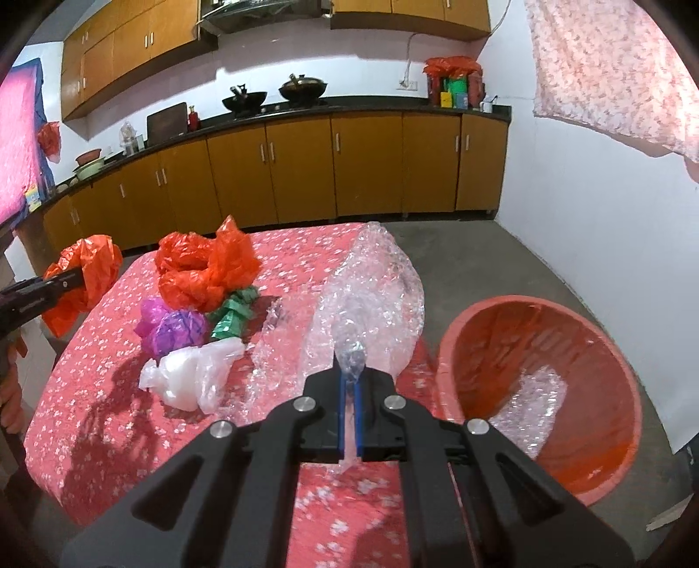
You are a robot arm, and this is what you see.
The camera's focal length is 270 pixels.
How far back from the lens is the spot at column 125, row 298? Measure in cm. Approximately 35.1 centimetres
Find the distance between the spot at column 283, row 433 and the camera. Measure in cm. Approximately 6.3 centimetres
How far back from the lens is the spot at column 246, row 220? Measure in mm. Approximately 1603 millimetres
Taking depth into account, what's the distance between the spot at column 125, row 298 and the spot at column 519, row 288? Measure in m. Approximately 1.433 metres
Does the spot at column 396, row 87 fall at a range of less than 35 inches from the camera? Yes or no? No
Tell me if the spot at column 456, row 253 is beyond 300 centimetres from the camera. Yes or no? No
